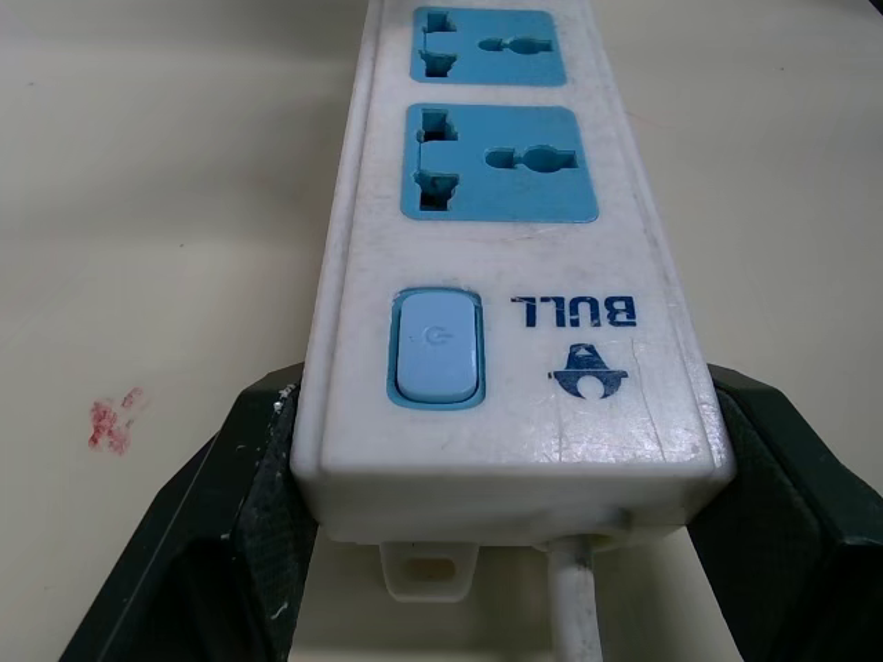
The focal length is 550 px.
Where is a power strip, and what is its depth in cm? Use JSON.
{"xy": [507, 392], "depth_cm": 7.1}
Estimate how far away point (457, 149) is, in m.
0.099
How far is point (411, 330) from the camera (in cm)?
7.5
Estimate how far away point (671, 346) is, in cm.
7.6
